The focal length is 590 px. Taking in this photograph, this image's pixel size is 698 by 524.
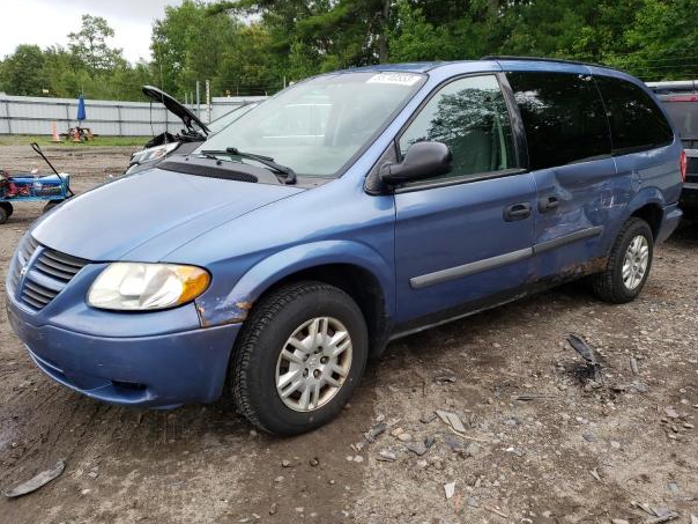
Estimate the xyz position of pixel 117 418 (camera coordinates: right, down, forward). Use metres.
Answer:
(-1.17, 0.79, 3.00)

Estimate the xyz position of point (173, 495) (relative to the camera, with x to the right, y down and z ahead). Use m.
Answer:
(-0.72, 0.96, 2.44)

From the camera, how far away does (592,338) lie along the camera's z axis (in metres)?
4.10

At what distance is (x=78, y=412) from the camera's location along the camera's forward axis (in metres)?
3.06

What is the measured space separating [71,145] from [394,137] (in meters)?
27.5

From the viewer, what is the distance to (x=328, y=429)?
9.61ft

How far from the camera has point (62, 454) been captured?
2.71 m

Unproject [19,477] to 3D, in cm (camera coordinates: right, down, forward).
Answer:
(-143, 93, 257)

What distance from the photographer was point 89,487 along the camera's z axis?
8.17 ft

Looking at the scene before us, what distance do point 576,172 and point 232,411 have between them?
2.65 meters

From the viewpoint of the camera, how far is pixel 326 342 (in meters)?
2.82

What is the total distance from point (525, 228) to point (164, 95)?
5197 mm

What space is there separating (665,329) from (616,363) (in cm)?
86

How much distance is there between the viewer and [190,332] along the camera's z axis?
2.39 metres

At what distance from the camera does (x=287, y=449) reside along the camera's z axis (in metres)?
2.77

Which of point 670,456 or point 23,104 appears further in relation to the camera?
point 23,104

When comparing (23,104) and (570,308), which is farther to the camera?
(23,104)

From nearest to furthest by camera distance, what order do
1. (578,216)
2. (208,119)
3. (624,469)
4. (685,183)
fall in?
(624,469) < (578,216) < (685,183) < (208,119)

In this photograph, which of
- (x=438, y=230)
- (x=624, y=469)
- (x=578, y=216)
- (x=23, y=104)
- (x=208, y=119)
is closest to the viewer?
(x=624, y=469)

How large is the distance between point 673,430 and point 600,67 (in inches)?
110

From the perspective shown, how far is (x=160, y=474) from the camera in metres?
2.58

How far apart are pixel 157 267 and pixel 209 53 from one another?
57845 mm
